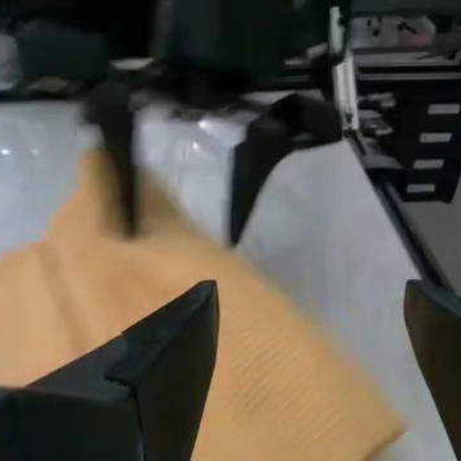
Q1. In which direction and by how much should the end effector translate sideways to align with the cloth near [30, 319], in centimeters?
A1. 16 centimeters to the left

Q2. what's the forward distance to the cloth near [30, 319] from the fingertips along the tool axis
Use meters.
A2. 0.13 meters

